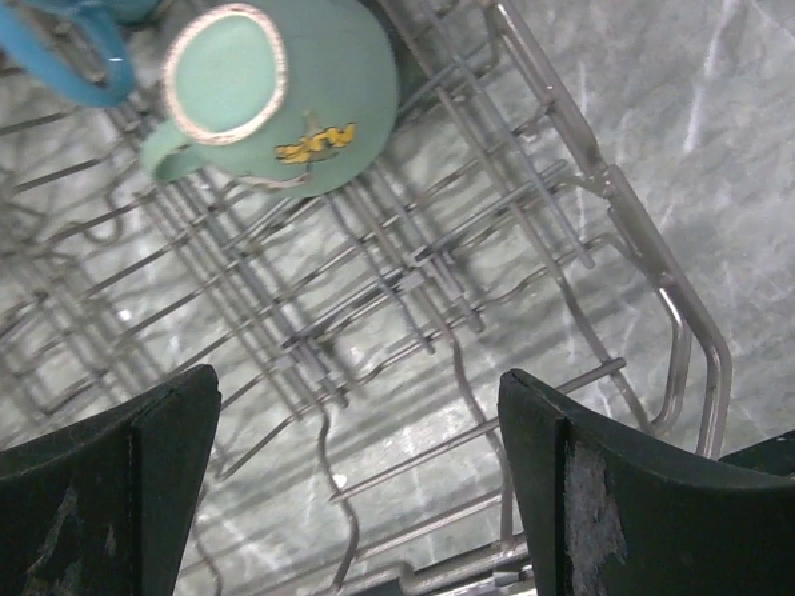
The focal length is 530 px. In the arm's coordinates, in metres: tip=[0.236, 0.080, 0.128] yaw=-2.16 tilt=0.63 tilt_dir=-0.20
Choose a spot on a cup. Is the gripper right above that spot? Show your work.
Cup: at (280, 87)
Where the gripper would land: (434, 284)
Error right in the picture ≈ -0.042 m
Error up in the picture ≈ 0.081 m
Picture right, in the arm's axes = (cos(yaw), sin(yaw)) = (cos(-2.16), sin(-2.16)) = (-0.556, -0.831)
Picture up, in the arm's axes = (-sin(yaw), cos(yaw)) = (0.831, -0.556)
Move = error right × picture right + error up × picture up = -0.042 × (-0.556, -0.831) + 0.081 × (0.831, -0.556) = (0.091, -0.010) m
New position = tip + move = (0.236, 0.080) + (0.091, -0.010) = (0.327, 0.070) m
Length of the move = √(0.091² + (-0.010)²) = 0.092 m
Lined up (within 0.02 m)? 0.092 ≥ 0.02, so no
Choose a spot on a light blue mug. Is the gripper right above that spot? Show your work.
Light blue mug: at (99, 19)
Where the gripper would land: (434, 284)
Error right in the picture ≈ -0.142 m
Error up in the picture ≈ 0.115 m
Picture right, in the arm's axes = (cos(yaw), sin(yaw)) = (cos(-2.16), sin(-2.16)) = (-0.556, -0.831)
Picture up, in the arm's axes = (-sin(yaw), cos(yaw)) = (0.831, -0.556)
Move = error right × picture right + error up × picture up = -0.142 × (-0.556, -0.831) + 0.115 × (0.831, -0.556) = (0.175, 0.054) m
New position = tip + move = (0.236, 0.080) + (0.175, 0.054) = (0.411, 0.134) m
Length of the move = √(0.175² + 0.054²) = 0.183 m
Lined up (within 0.02 m)? 0.183 ≥ 0.02, so no
